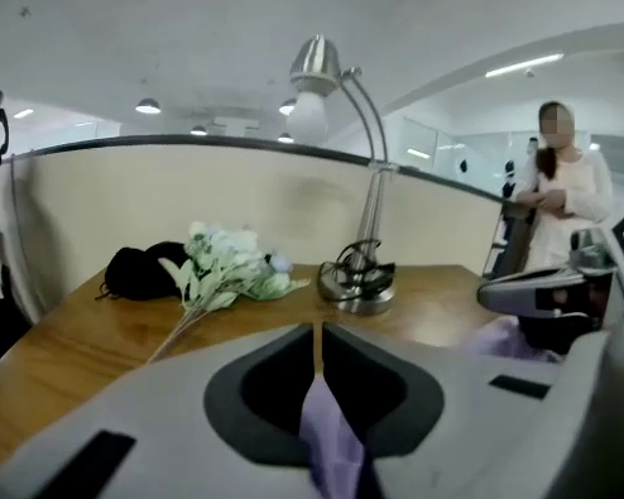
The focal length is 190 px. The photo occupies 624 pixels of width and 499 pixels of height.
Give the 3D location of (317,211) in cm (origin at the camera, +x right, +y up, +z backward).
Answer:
(1.3, 8.5, -42.0)

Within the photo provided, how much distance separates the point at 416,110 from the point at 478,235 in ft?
10.98

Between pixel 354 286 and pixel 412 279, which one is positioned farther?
pixel 412 279

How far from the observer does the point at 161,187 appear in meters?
0.33

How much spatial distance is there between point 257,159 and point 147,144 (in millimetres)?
253

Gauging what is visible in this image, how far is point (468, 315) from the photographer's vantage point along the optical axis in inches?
12.35

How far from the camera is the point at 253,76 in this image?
9.274 ft

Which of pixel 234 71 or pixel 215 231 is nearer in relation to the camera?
pixel 215 231

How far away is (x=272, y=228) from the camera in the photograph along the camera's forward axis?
16.22 inches

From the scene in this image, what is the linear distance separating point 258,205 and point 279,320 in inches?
9.41

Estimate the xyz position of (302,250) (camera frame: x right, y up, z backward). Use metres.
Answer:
(-0.022, -0.003, -0.444)

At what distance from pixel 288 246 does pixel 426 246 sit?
40.0 cm

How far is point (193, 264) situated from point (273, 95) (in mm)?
4783

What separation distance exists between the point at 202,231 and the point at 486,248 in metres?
0.92

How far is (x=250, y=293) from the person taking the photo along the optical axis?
0.923ft

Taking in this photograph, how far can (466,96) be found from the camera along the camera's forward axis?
7.213 ft

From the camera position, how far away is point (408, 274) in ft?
1.54

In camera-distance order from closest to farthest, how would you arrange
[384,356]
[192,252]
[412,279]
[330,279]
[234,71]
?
1. [384,356]
2. [192,252]
3. [330,279]
4. [412,279]
5. [234,71]

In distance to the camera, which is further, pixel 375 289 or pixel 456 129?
pixel 456 129

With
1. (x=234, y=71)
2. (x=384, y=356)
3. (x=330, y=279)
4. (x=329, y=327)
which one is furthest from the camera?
(x=234, y=71)

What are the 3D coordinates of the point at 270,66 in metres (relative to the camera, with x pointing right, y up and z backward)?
(-0.780, 3.377, -2.580)

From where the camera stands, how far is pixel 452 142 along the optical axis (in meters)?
2.93

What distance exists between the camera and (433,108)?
2.55m
